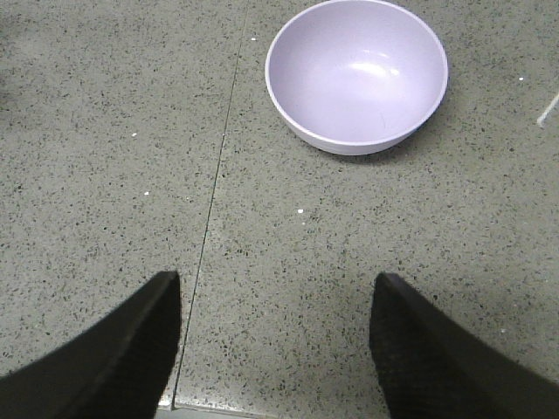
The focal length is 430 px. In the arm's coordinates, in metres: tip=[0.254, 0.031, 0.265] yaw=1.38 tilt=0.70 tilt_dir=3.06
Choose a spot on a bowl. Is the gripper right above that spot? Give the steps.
Bowl: at (357, 74)
Going straight down, the gripper lands at: (300, 329)
Gap right in the picture: about 0.050 m
Gap up in the picture: about 0.211 m
Picture right, in the arm's axes = (cos(yaw), sin(yaw)) = (cos(1.38), sin(1.38)) = (0.190, 0.982)
Picture up, in the arm's axes = (-sin(yaw), cos(yaw)) = (-0.982, 0.190)
Move = gap right * picture right + gap up * picture up = 0.050 * (0.190, 0.982) + 0.211 * (-0.982, 0.190) = (-0.198, 0.089) m
Goal = tip + move = (0.254, 0.031) + (-0.198, 0.089) = (0.056, 0.120) m
Distance to move = sqrt((-0.198)^2 + 0.089^2) = 0.217 m
Lined up (within 0.02 m)? 0.217 >= 0.02, so no
